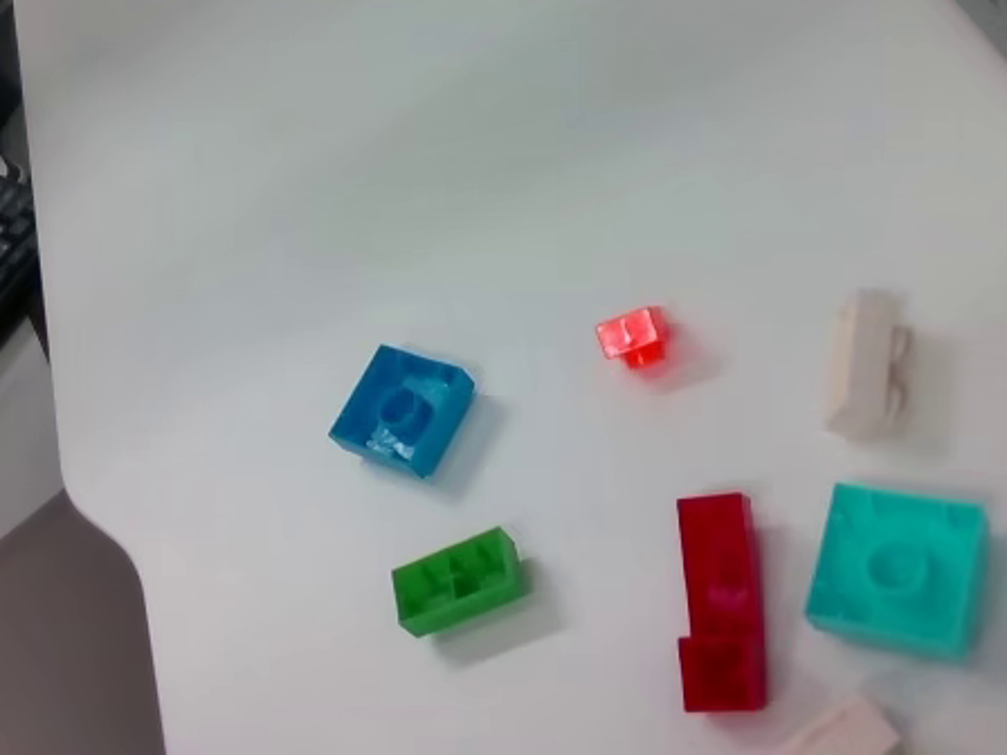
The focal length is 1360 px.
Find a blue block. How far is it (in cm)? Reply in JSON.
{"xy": [405, 407], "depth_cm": 38.2}
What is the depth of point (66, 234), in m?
0.53
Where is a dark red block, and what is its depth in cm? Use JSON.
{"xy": [720, 659], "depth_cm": 29.6}
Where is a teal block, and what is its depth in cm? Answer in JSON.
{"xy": [900, 558], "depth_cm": 28.9}
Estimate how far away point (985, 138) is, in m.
0.35
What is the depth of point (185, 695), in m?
0.37
